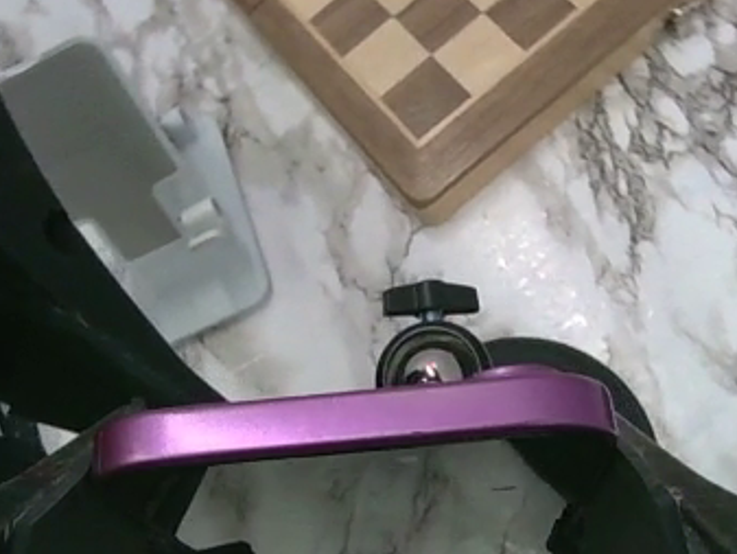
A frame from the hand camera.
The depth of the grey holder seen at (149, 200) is 0.371 m.
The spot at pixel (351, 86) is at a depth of 0.406 m.
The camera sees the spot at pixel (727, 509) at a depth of 0.093 m.
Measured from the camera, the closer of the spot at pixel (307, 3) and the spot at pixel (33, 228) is the spot at pixel (33, 228).
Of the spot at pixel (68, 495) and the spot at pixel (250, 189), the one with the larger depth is the spot at pixel (250, 189).
